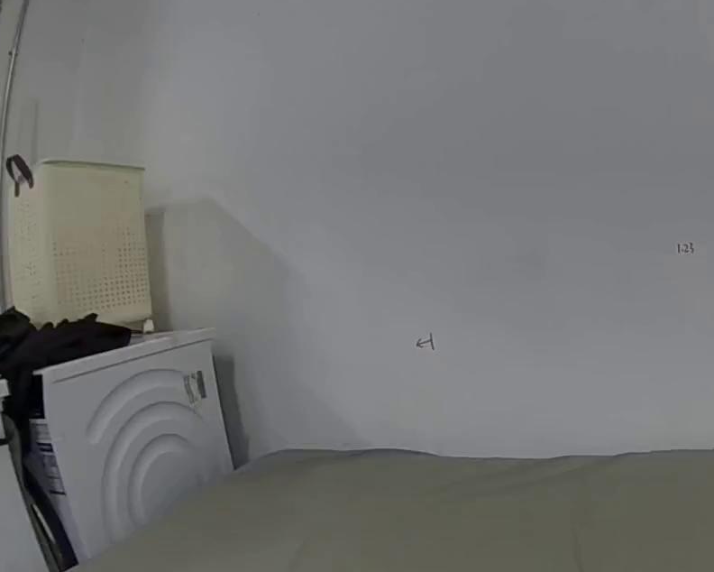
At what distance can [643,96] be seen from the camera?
1.022 m

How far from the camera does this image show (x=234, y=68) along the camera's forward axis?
61.13 inches

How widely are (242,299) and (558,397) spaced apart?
0.942 m

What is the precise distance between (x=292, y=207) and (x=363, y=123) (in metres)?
0.300

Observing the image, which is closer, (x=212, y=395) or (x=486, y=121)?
(x=486, y=121)

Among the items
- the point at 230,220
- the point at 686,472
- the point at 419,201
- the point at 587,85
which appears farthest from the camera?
the point at 230,220

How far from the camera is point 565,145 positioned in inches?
43.65

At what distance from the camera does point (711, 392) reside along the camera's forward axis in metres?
0.950

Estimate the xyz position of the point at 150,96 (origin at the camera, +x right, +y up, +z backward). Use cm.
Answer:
(-77.3, 67.7, -173.4)

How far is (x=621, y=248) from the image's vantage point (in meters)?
1.052

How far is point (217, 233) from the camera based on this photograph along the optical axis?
1.580 metres

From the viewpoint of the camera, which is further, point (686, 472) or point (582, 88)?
point (582, 88)

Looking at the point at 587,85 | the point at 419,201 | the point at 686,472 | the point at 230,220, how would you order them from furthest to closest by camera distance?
the point at 230,220, the point at 419,201, the point at 587,85, the point at 686,472

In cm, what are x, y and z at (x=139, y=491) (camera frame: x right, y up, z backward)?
(-53.6, -43.7, -109.7)

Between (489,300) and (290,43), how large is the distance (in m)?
0.961

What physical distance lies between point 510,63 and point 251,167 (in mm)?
776

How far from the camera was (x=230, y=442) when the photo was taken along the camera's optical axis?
5.236 ft

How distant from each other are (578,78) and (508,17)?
0.821ft

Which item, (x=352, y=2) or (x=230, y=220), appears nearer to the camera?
(x=352, y=2)

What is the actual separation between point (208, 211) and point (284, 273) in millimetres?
354

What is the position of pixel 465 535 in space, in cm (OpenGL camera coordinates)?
(15.6, -39.4, -73.3)

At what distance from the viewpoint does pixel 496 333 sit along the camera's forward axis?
1.191 m

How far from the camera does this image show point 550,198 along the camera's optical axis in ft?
3.699
